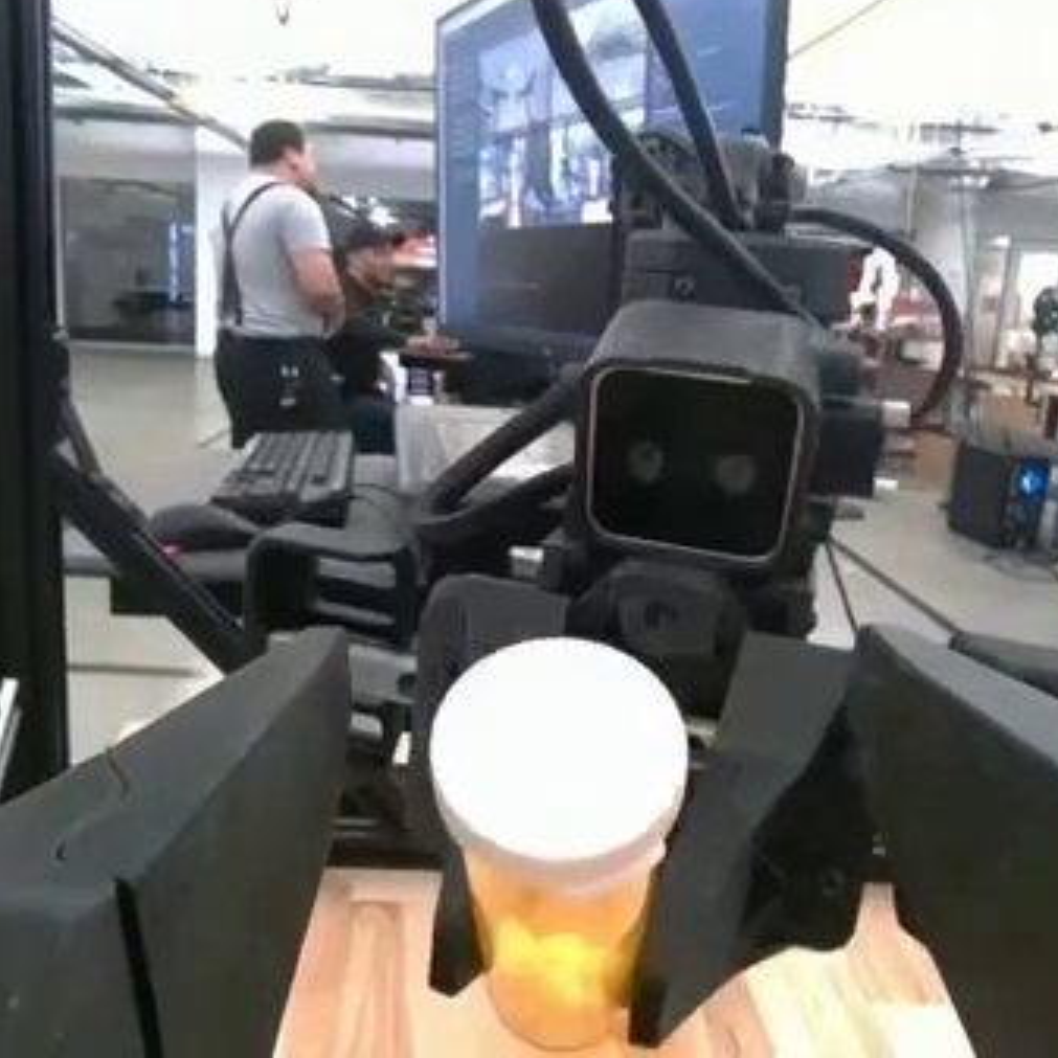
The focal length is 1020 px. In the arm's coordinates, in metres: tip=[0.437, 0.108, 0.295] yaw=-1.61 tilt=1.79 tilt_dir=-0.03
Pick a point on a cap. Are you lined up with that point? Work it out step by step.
Cap: pixel (560, 751)
Where the gripper would land if lowered vertically: (607, 680)
Error right in the image ≈ -0.005 m
Error up in the image ≈ -0.006 m
Image right, in the arm's axes = (cos(yaw), sin(yaw)) = (cos(-1.61), sin(-1.61)) = (-0.039, -0.999)
Image up, in the arm's axes = (-sin(yaw), cos(yaw)) = (0.999, -0.039)
Move = error right · image right + error up · image up = -0.005 · (-0.039, -0.999) + (-0.006) · (0.999, -0.039) = (-0.006, 0.005) m
Goal = tip + move = (0.437, 0.108) + (-0.006, 0.005) = (0.431, 0.113) m
Distance to move = √((-0.006)² + 0.005²) = 0.008 m
Lined up (within 0.02 m)? 0.008 < 0.02, so yes
